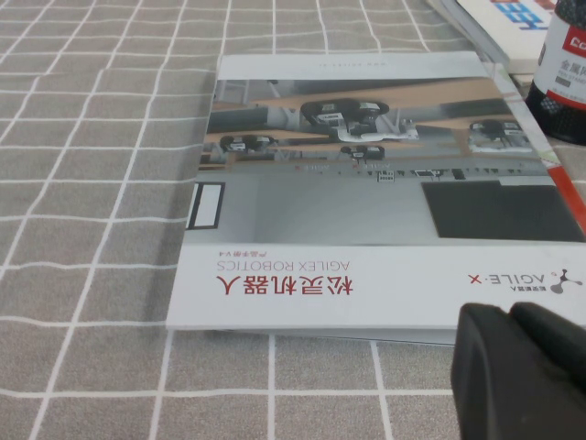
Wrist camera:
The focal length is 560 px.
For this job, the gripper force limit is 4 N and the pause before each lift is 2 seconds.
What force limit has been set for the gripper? The gripper force limit is 4 N.
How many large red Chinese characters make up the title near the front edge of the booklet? There are five large red characters.
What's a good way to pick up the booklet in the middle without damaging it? Grip it gently by its spine or a closed edge and keep it flat so the cover and pages don't bend.
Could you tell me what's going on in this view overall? A glossy AgileX Robotics booklet lies on a grey surface with a grid of white lines, and its printed text appears upside down from here. Part of a dark, labelled container and another printed item are visible in the upper right. A dark gripper tip reaches in at the lower right.
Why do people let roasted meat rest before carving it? Resting lets the juices settle so that less runs out when the meat is cut.
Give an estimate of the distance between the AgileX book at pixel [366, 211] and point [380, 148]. approx 6.6 cm
